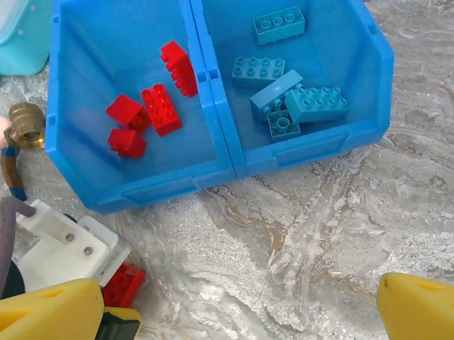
displacement to the light blue lego near (x=282, y=24), fingertip origin, gripper axes
a. left: 62 mm / down: 95 mm / forward: 367 mm
b. left: 62 mm / up: 95 mm / forward: 367 mm
c. right: 62 mm / up: 95 mm / forward: 367 mm
d. right: 62 mm / down: 95 mm / forward: 367 mm
=> c
fingertips—the blue bin near (x=343, y=51) distance?
a. 290 mm
b. 449 mm
=> a
Test item: indicate whether the red lego near (x=164, y=117) is located left or right of the gripper.
a. right
b. left
=> b
Is the brass fitting near (x=25, y=134) leftward or rightward of the gripper?
a. right
b. left
=> b
